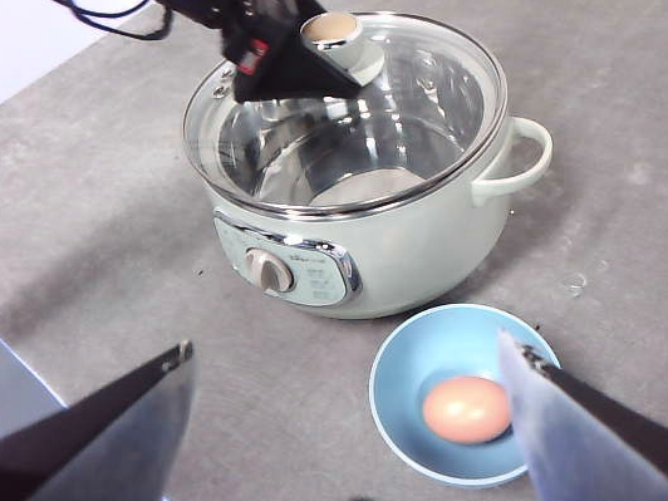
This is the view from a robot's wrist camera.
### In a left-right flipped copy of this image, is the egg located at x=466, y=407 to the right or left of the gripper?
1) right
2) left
2

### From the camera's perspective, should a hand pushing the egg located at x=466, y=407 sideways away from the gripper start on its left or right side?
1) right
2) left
2

